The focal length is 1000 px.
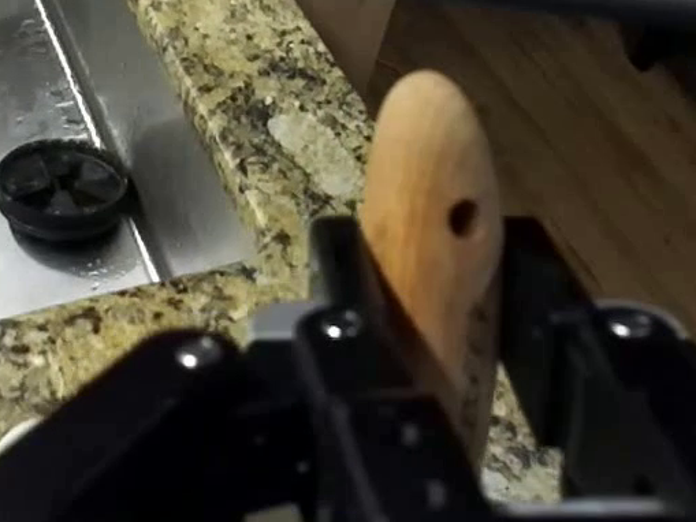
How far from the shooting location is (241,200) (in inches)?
19.01

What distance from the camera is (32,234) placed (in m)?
0.61

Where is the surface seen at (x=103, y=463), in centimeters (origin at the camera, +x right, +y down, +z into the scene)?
(-2.5, 2.1, 10.3)

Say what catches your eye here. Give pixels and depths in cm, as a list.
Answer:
- handle (431,196): 15.5 cm

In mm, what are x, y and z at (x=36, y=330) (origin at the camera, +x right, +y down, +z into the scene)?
(-129, 29, 406)

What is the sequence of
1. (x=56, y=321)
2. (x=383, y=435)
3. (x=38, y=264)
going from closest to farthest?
(x=383, y=435) < (x=56, y=321) < (x=38, y=264)

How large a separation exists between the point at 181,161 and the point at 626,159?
1476mm

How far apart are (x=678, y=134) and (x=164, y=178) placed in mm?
1577

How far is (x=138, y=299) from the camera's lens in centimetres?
42.6

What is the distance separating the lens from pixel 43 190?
61.8 centimetres

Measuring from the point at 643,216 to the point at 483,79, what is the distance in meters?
0.41

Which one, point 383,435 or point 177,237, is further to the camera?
point 177,237

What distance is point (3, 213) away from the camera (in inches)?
23.98

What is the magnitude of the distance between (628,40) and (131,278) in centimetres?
172.9

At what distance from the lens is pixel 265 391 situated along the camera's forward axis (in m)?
0.13

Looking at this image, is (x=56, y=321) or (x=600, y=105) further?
(x=600, y=105)

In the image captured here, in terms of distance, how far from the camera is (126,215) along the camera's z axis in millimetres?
647

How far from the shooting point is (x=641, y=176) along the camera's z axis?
1874mm
